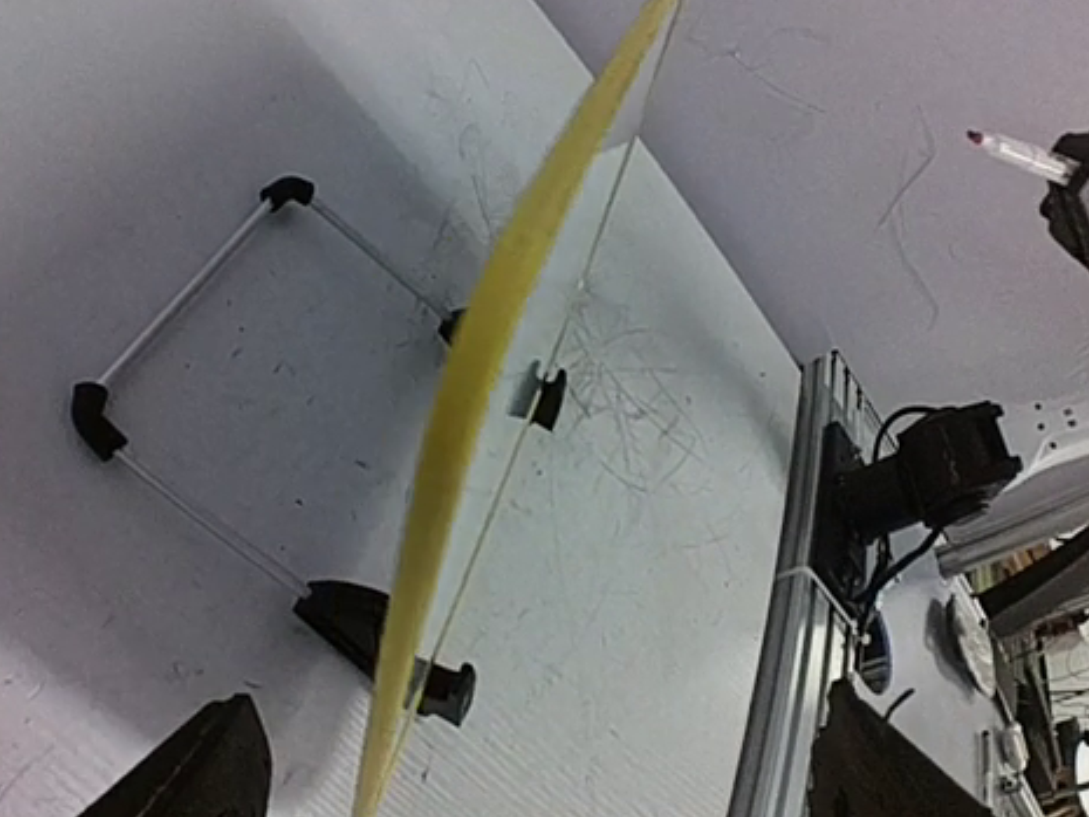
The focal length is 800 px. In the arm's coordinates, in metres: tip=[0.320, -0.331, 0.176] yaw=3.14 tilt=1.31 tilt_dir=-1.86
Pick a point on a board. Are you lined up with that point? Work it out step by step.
Board: at (500, 342)
Spot straight below the gripper: (124, 797)
Error right in the picture ~ -0.033 m (as if seen from straight overhead; perspective puts the point's pixel right of the landing spot)
Error up in the picture ~ 0.032 m
Picture right, in the arm's axes = (cos(yaw), sin(yaw)) = (cos(3.14), sin(3.14)) = (-1.000, 0.002)
Picture up, in the arm's axes = (-sin(yaw), cos(yaw)) = (-0.002, -1.000)
Move = error right * picture right + error up * picture up = -0.033 * (-1.000, 0.002) + 0.032 * (-0.002, -1.000) = (0.033, -0.032) m
Target = tip + move = (0.320, -0.331) + (0.033, -0.032) = (0.353, -0.363) m
Length of the move = sqrt(0.033**2 + (-0.032)**2) = 0.046 m
Lined up (within 0.02 m)? 0.046 >= 0.02, so no
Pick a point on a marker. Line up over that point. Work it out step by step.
Marker: at (1015, 153)
Spot straight below the gripper: (124, 797)
Error right in the picture ~ 0.127 m
Error up in the picture ~ 0.176 m
Picture right, in the arm's axes = (cos(yaw), sin(yaw)) = (cos(3.14), sin(3.14)) = (-1.000, 0.002)
Picture up, in the arm's axes = (-sin(yaw), cos(yaw)) = (-0.002, -1.000)
Move = error right * picture right + error up * picture up = 0.127 * (-1.000, 0.002) + 0.176 * (-0.002, -1.000) = (-0.127, -0.176) m
Target = tip + move = (0.320, -0.331) + (-0.127, -0.176) = (0.193, -0.507) m
Length of the move = sqrt((-0.127)**2 + (-0.176)**2) = 0.217 m
Lined up to begin with (within 0.02 m)? 0.217 >= 0.02, so no
